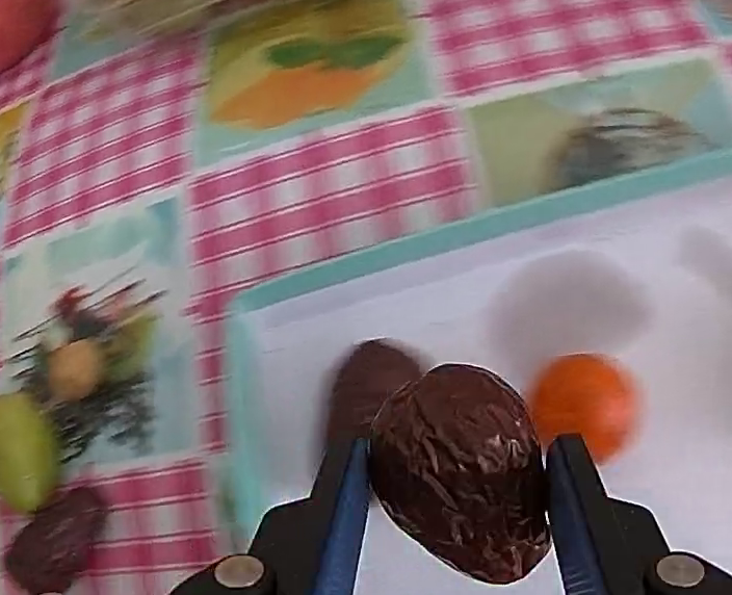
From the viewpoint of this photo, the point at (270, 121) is 28.5cm away.
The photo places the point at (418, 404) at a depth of 11.9cm.
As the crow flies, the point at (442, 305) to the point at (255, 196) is 9.8cm.
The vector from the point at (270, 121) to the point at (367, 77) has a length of 4.8cm.
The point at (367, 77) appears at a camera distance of 28.0cm.
